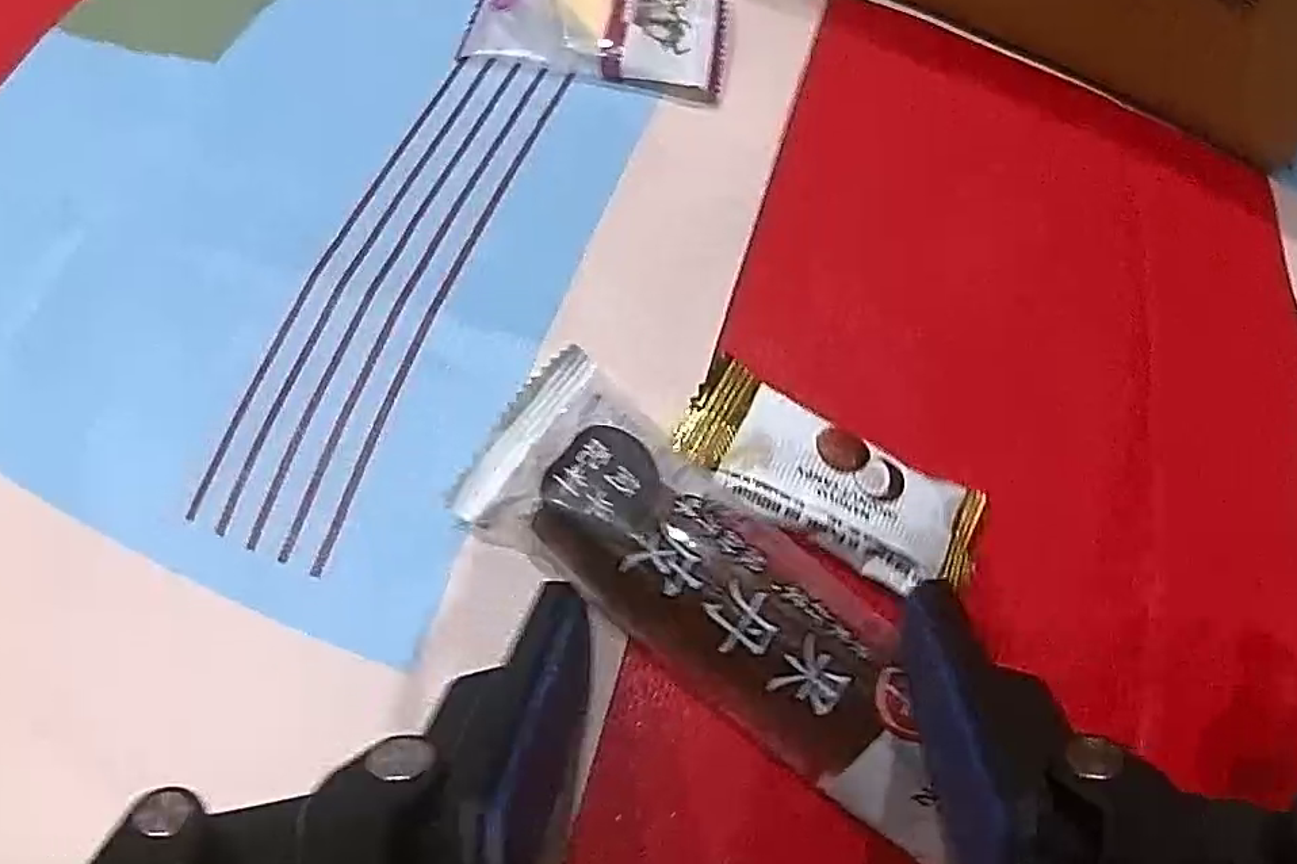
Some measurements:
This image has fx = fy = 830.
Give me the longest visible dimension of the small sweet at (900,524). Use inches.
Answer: 2.2 in.
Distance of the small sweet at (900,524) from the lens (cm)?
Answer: 13.7 cm.
